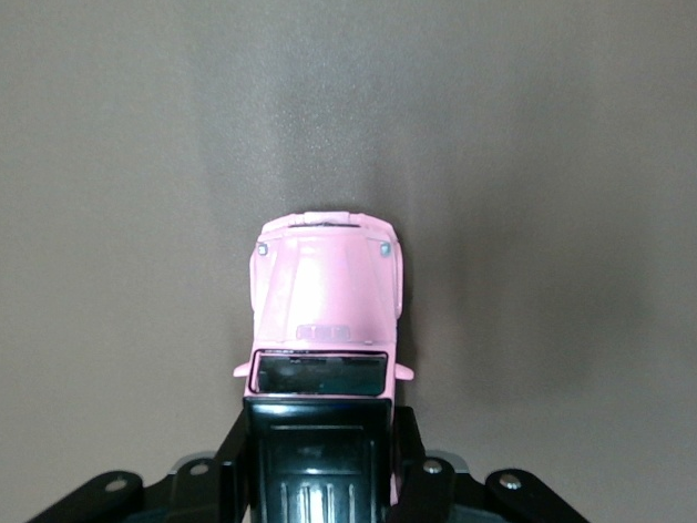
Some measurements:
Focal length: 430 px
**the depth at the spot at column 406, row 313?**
0.163 metres

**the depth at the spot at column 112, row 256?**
0.170 metres

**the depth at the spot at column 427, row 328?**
0.163 metres

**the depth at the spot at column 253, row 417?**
0.124 metres

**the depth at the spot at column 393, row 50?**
0.149 metres

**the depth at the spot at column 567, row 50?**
0.143 metres

